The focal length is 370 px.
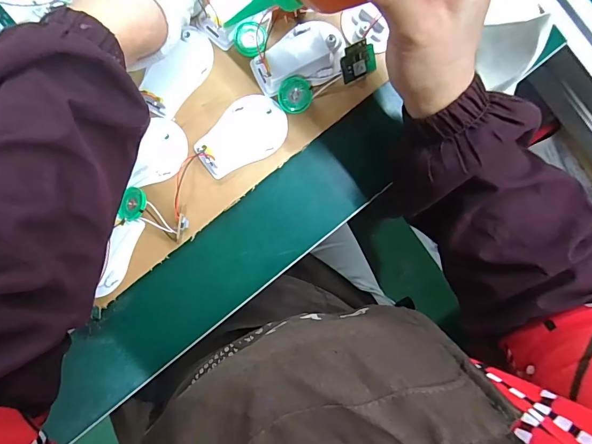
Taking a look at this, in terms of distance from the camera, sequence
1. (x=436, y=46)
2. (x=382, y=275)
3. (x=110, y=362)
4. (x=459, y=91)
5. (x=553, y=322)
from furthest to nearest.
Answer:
(x=382, y=275) → (x=110, y=362) → (x=553, y=322) → (x=459, y=91) → (x=436, y=46)

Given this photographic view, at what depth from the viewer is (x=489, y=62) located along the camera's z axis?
0.992 feet

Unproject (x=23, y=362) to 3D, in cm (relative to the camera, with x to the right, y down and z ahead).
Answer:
(-13.0, 6.7, 16.7)

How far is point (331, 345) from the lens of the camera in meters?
0.24

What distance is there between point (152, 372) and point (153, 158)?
18.8cm

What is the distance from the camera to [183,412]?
8.47 inches

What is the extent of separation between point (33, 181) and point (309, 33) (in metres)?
0.24

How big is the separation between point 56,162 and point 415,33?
207 mm

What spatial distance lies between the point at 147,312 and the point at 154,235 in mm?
70

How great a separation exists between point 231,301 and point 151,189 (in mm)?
121

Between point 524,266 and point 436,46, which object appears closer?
point 436,46

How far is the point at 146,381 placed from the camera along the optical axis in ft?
1.05

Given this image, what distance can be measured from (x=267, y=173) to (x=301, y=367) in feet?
0.53

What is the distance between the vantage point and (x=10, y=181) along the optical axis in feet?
0.55

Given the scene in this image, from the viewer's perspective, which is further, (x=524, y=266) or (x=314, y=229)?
(x=314, y=229)

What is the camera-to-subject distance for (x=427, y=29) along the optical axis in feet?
0.69

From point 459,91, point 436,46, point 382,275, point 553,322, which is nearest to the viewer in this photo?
point 436,46

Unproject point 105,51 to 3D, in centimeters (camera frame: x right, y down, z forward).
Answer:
(-10.2, -9.1, 19.0)

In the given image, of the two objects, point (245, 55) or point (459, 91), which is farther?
point (245, 55)

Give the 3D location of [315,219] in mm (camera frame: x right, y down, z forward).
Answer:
(16, -3, 336)

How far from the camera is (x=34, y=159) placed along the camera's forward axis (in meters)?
0.18

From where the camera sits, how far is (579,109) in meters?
0.39

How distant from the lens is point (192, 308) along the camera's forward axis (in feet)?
1.06
